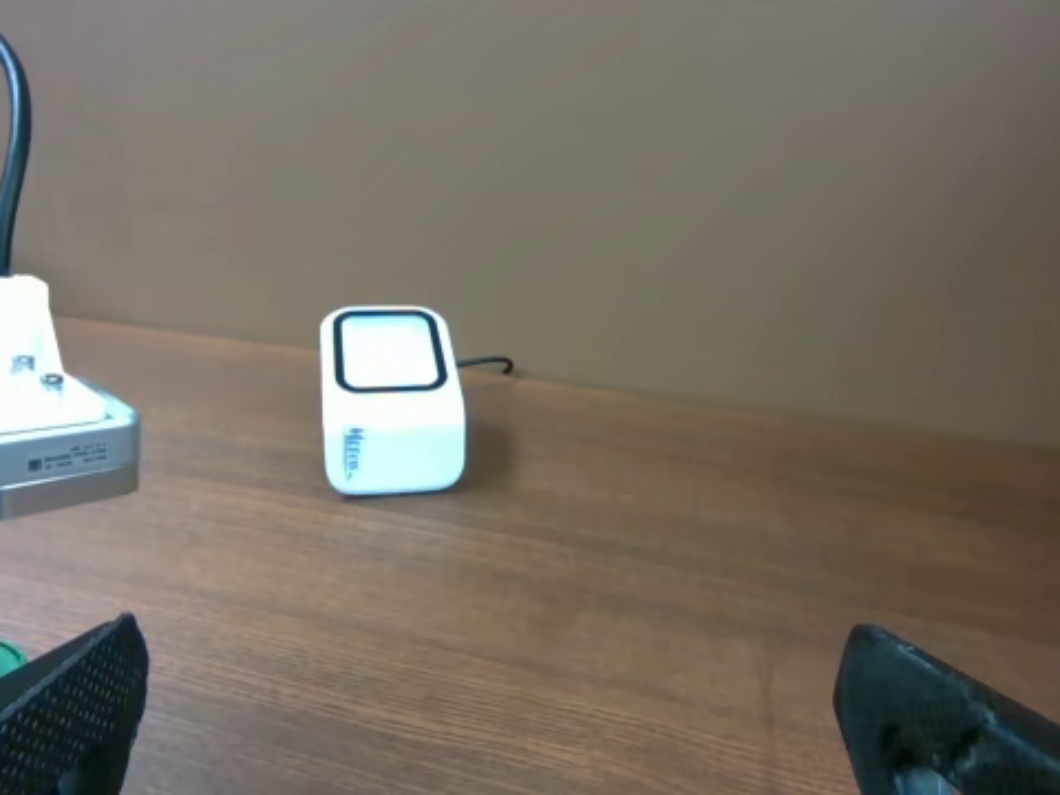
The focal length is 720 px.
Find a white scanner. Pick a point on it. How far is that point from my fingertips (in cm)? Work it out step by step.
Where the fingertips would meet: at (490, 658), depth ≈ 9.5 cm
White scanner: at (394, 398), depth ≈ 44.9 cm
Ahead = object depth - fingertip depth = 44.9 - 9.5 = 35.4 cm
Right of the fingertips ≈ -6.1 cm
Down from the fingertips ≈ -3.3 cm
Straight-line distance = sqrt(ahead^2 + right^2 + down^2) = sqrt(35.4^2 + (-6.1)^2 + (-3.3)^2) = 36.1 cm
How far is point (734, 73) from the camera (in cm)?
51.4
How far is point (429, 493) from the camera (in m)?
0.465
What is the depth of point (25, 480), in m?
0.180
